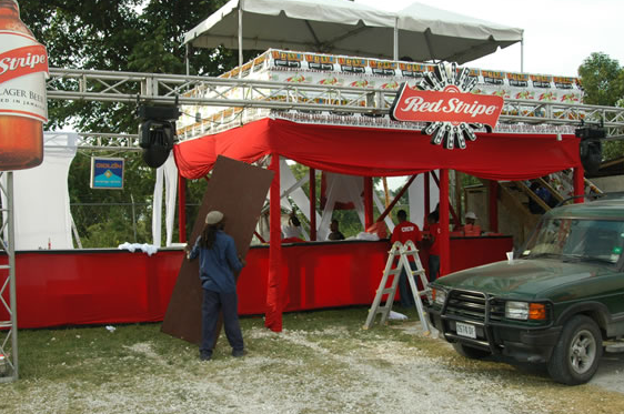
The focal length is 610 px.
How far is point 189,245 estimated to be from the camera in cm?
852

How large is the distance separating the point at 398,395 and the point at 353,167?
4.59 m

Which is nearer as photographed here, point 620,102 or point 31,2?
point 31,2

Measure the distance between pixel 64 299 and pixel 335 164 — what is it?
15.3ft

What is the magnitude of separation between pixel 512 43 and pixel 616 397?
32.9 feet

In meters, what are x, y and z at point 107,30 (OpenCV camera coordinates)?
(-6.83, -5.88, 20.32)

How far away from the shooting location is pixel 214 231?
294 inches

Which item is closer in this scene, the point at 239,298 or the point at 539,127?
the point at 239,298

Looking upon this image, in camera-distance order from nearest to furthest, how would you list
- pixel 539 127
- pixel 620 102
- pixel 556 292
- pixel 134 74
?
pixel 556 292
pixel 134 74
pixel 539 127
pixel 620 102

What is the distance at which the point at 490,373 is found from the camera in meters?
6.96

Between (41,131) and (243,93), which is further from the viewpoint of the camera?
(243,93)

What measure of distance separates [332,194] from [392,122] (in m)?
5.50

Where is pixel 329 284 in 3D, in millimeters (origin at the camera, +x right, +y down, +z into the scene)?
(303, 1372, 10864)

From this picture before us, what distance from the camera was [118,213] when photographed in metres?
21.8

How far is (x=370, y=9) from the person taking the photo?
11771mm

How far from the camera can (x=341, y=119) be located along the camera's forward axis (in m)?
9.85

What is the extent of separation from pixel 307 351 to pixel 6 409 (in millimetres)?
3621

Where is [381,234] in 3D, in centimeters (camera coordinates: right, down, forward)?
(136, 54, 1210)

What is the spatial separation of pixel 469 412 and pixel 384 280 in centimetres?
370

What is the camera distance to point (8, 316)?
912 cm

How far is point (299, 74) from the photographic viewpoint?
1029 centimetres

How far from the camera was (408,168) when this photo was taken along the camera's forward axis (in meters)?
10.5

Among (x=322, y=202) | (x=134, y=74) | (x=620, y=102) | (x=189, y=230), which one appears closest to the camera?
(x=134, y=74)
